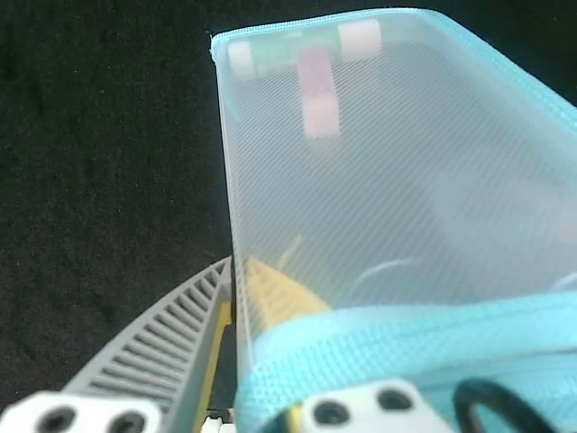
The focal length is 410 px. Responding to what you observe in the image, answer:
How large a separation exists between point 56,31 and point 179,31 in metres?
0.07

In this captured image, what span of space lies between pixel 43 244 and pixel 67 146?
0.06 m

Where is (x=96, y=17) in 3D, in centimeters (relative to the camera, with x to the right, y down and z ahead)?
(-9.5, -10.1, 21.4)

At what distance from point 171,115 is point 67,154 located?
0.06 m

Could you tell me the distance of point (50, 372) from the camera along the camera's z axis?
0.880ft

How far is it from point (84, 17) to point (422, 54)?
6.80 inches

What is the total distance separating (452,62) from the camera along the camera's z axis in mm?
193

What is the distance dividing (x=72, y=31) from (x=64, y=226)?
109mm

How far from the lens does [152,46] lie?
0.22 m

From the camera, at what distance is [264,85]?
20.6 centimetres

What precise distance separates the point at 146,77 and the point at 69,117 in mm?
49

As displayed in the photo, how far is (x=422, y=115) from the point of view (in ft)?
0.61

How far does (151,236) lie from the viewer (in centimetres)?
24.4

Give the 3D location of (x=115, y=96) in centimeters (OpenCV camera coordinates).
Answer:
(-8.9, -6.3, 22.4)

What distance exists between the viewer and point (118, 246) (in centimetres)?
24.6

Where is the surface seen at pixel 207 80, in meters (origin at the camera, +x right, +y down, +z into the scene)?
(-0.038, -0.070, 0.221)

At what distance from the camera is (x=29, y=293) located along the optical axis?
25.4 centimetres

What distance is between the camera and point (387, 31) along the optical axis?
0.20 m
